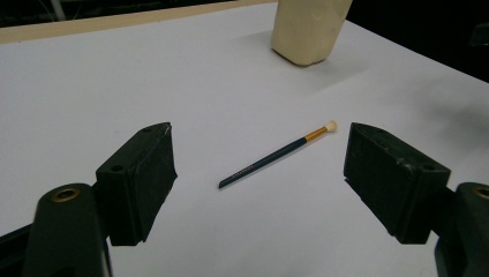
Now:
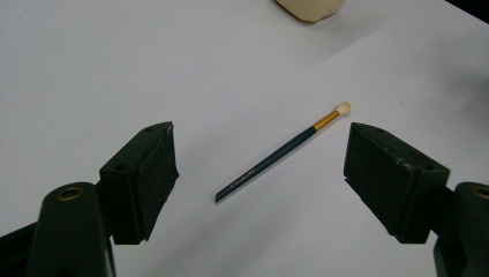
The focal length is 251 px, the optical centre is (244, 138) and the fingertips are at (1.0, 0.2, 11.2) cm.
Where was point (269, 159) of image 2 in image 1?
[266, 159]
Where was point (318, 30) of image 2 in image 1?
[310, 71]
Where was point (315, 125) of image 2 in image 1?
[306, 136]
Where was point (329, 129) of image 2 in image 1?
[317, 142]
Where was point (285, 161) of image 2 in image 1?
[279, 162]
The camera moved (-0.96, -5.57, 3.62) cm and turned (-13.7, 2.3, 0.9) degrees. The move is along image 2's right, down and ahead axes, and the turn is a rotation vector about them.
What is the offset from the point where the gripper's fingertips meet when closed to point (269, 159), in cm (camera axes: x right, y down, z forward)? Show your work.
In image 1: (266, 159)
Lens distortion: small
With the camera's turn undone = (266, 159) rotated by (13.7, -2.3, -0.9) degrees = (256, 98)
Disparity in y = 98 - 159 = -61 px
Pixels from centre = 98 - 138 = -40 px
Depth = (focal length * move down - pixels from centre * move ahead) / disparity = (251 * (-5.57) - (-40) * 3.62) / (-61) = (-1398.07 - (-144.8)) / (-61) = -1253.27 / (-61) = 20.5 cm
Right of the camera = (x - centre x) * depth / focal length = (269 - 244) * 20.5 / 251 = 2.0 cm
Down from the camera = (y - centre y) * depth / focal length = (159 - 138) * 20.5 / 251 = 1.7 cm
From the fingertips = (right, down, depth) - fingertips = (2.0, 1.7, 20.5) - (1.0, 0.2, 11.2) = (1.0, 1.5, 9.3) cm
Between the fingers? no
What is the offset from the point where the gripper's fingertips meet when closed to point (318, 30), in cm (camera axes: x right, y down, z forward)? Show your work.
In image 1: (310, 71)
Lens distortion: small
With the camera's turn undone = (310, 71) rotated by (13.7, -2.3, -0.9) degrees = (304, 1)
Disparity in y = 1 - 30 = -29 px
Pixels from centre = 1 - 138 = -137 px
Depth = (focal length * move down - pixels from centre * move ahead) / disparity = (251 * (-5.57) - (-137) * 3.62) / (-29) = (-1398.07 - (-495.94)) / (-29) = -902.13 / (-29) = 31.1 cm
Right of the camera = (x - centre x) * depth / focal length = (318 - 244) * 31.1 / 251 = 9.2 cm
Down from the camera = (y - centre y) * depth / focal length = (30 - 138) * 31.1 / 251 = -13.4 cm
From the fingertips = (right, down, depth) - fingertips = (9.2, -13.4, 31.1) - (1.0, 0.2, 11.2) = (8.2, -13.6, 19.9) cm
Between the fingers? no
